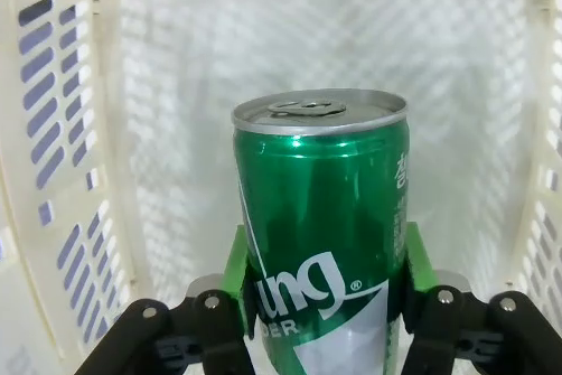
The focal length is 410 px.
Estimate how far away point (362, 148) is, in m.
0.101
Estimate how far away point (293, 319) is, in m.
0.115
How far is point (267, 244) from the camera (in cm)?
11.2
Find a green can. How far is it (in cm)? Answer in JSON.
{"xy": [322, 153], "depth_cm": 10.0}
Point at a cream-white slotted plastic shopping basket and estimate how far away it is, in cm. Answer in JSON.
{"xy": [131, 0], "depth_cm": 18.9}
